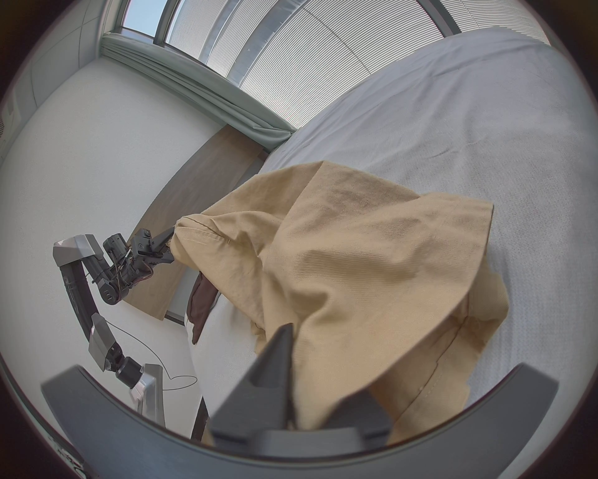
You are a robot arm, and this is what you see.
**Please compute the straight-line distance between the point at (200,283) and the point at (210,167). Measure in centimeters.**
87.2 centimeters.

**Please compute the straight-line distance between the point at (313,194) and the point at (401,170). Measure in centimeters.**
12.2 centimeters.

**Please compute the straight-line distance between the point at (249,107) and the point at (163,211). Measure in centimeters.**
94.7 centimeters.

